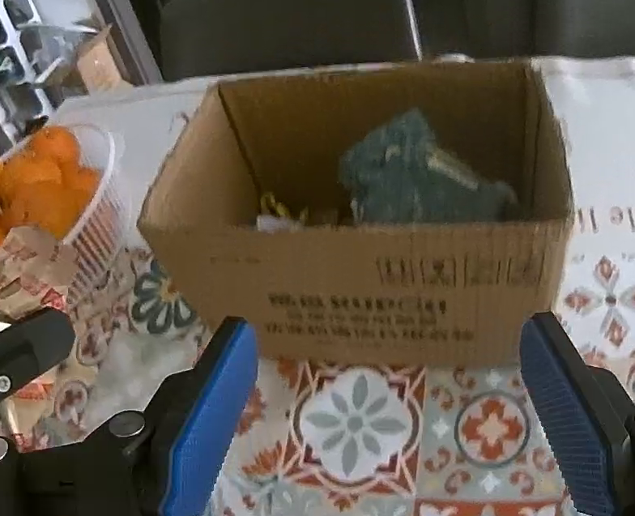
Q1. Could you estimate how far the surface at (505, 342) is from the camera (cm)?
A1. 28.8cm

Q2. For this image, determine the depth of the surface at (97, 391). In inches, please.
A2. 15.5in

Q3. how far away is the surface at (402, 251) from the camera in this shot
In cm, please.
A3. 23.3cm

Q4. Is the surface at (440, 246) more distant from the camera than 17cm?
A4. yes

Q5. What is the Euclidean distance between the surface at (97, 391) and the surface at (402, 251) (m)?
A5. 0.308m

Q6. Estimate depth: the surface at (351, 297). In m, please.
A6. 0.275m

